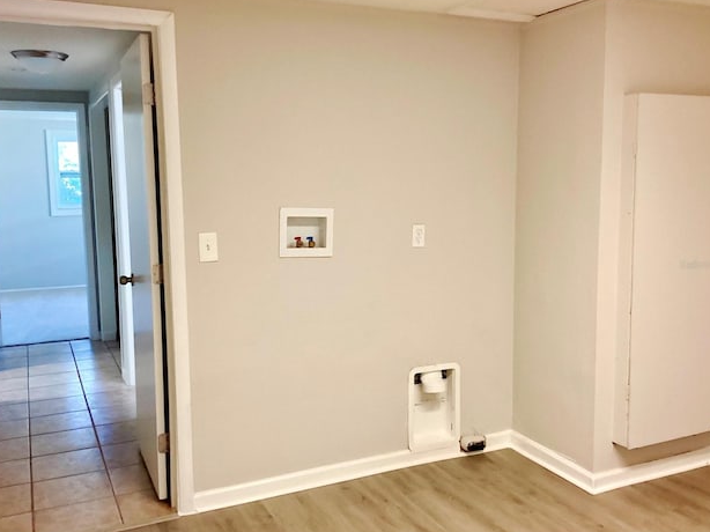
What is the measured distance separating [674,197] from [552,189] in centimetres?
52

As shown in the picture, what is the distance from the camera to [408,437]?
130 inches

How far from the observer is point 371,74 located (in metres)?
3.01

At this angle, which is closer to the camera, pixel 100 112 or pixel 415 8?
pixel 415 8

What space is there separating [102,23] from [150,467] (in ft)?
6.37

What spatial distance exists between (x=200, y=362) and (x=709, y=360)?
2.32 meters

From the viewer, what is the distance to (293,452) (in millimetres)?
3048

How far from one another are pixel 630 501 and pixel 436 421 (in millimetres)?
942

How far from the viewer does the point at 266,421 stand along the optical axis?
9.74 ft

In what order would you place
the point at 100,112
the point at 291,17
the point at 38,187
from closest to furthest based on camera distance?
1. the point at 291,17
2. the point at 100,112
3. the point at 38,187

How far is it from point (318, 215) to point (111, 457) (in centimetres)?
171

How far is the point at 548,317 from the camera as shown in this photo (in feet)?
10.7

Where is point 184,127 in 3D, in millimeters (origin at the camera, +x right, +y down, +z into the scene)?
(-673, -545, 2678)

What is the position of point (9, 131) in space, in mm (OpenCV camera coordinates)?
(-4421, -1726, 8685)

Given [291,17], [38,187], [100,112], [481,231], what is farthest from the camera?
[38,187]

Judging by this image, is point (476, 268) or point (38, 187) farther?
point (38, 187)

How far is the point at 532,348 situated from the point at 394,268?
2.72 ft

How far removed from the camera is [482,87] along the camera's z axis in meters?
3.25

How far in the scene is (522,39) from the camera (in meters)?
3.28

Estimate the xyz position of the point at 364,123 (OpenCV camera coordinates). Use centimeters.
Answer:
(4, -64, 302)

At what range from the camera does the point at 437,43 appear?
311 cm

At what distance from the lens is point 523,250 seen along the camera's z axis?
338 centimetres

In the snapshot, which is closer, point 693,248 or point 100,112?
point 693,248
